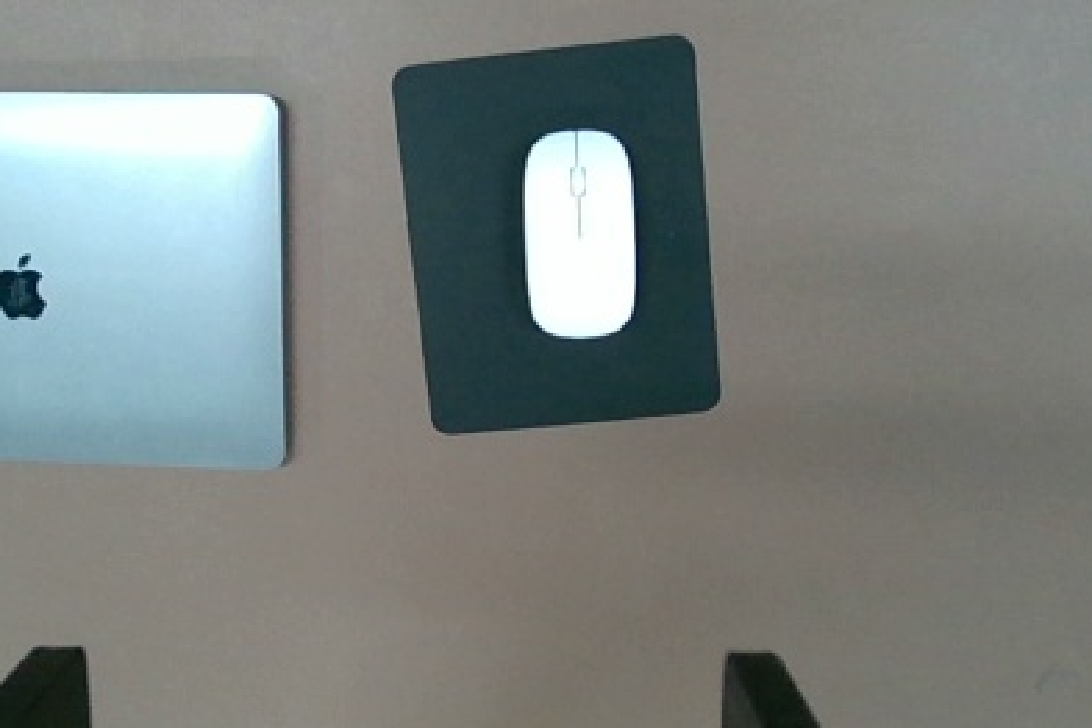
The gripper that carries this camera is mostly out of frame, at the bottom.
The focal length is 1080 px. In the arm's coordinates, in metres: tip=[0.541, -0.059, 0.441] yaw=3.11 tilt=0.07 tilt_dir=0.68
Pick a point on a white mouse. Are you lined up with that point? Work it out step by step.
White mouse: pixel (579, 170)
Where the gripper would land: (494, 307)
Offset right in the image ≈ 0.048 m
Offset up in the image ≈ 0.076 m
Image right, in the arm's axes = (cos(yaw), sin(yaw)) = (cos(3.11), sin(3.11)) = (-1.000, 0.032)
Image up, in the arm's axes = (-sin(yaw), cos(yaw)) = (-0.032, -1.000)
Move = offset right × image right + offset up × image up = 0.048 × (-1.000, 0.032) + 0.076 × (-0.032, -1.000) = (-0.050, -0.074) m
Goal = tip + move = (0.541, -0.059) + (-0.050, -0.074) = (0.491, -0.133) m
Length of the move = √((-0.050)² + (-0.074)²) = 0.089 m
Lined up (within 0.02 m)? 0.089 ≥ 0.02, so no
